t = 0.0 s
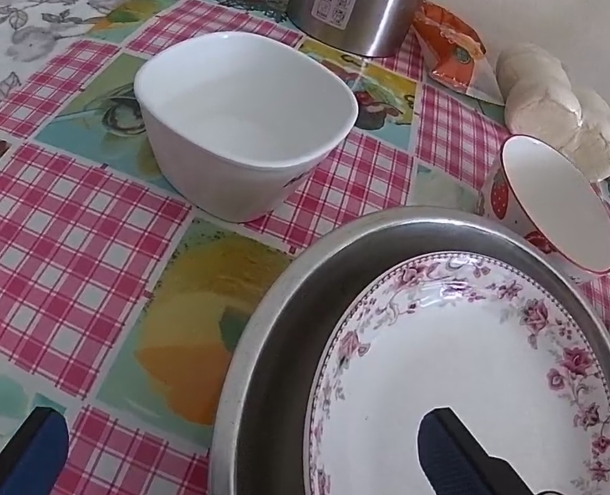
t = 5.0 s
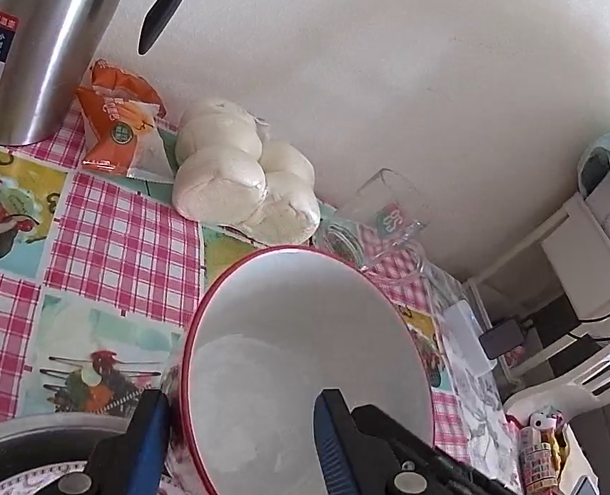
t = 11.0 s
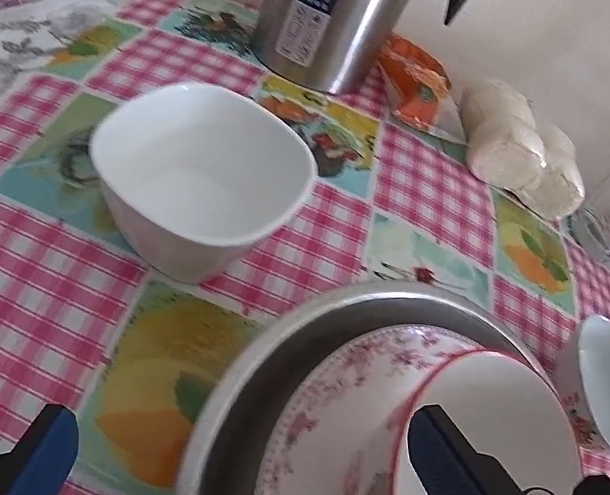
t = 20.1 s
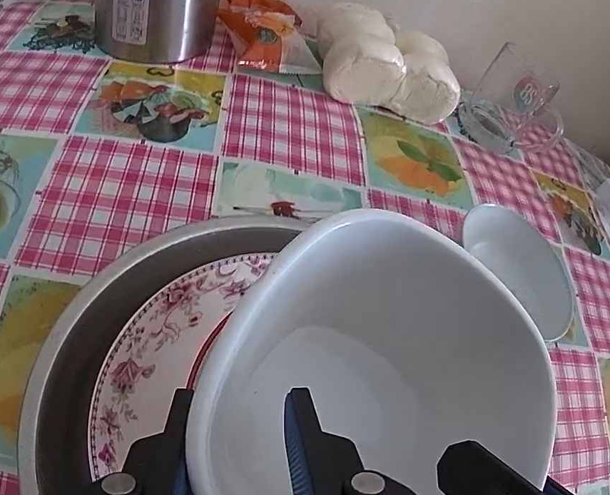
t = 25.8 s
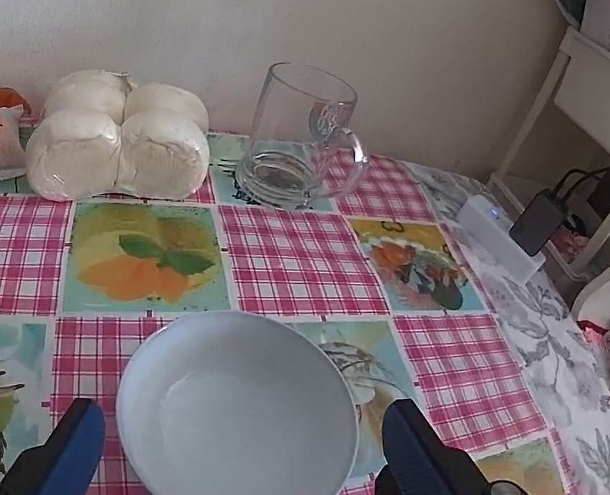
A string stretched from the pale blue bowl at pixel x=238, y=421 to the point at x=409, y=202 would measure 13.5in.
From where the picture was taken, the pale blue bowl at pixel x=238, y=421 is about 8.4in away.
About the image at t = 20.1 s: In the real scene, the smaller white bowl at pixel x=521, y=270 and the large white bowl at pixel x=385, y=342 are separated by 8.9in, point to point.
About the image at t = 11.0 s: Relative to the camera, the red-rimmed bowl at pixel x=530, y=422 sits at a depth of 6.8in.
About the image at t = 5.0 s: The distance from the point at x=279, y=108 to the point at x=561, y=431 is 28.5in.
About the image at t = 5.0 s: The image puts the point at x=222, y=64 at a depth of 18.5in.
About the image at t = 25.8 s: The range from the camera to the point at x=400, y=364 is 12.3in.
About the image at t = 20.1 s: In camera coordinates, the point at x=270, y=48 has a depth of 15.8in.
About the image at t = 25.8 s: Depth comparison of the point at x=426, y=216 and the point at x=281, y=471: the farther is the point at x=426, y=216.
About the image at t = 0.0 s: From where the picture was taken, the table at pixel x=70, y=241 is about 8.3in away.
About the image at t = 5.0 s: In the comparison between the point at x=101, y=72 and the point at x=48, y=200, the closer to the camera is the point at x=48, y=200.
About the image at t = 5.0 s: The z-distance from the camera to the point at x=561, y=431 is 25.8in.
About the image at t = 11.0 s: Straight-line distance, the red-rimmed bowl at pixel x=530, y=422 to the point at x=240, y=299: 6.8in.
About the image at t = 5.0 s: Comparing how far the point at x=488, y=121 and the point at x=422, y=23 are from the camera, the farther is the point at x=488, y=121.
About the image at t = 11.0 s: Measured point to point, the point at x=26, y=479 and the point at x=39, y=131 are 10.8in apart.
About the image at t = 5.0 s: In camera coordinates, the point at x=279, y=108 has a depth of 20.9in.
